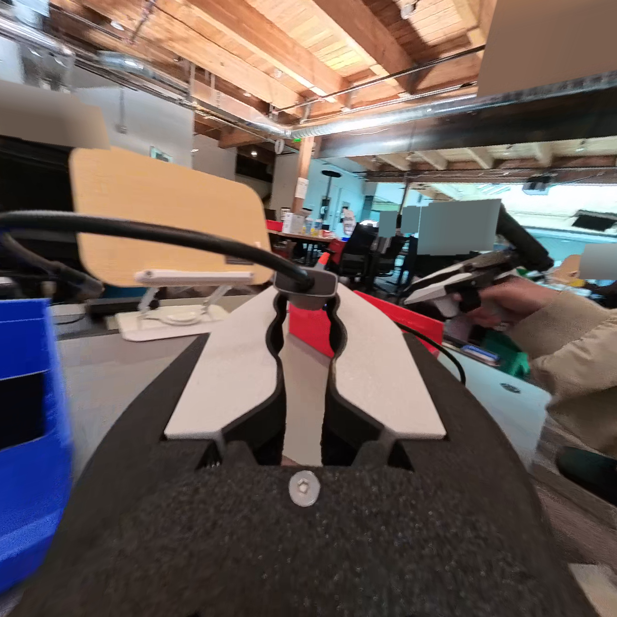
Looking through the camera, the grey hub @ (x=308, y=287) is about 3.7 inches away.
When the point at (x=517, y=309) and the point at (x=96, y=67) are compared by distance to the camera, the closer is the point at (x=517, y=309).
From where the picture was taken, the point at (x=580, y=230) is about 187.2 inches away.
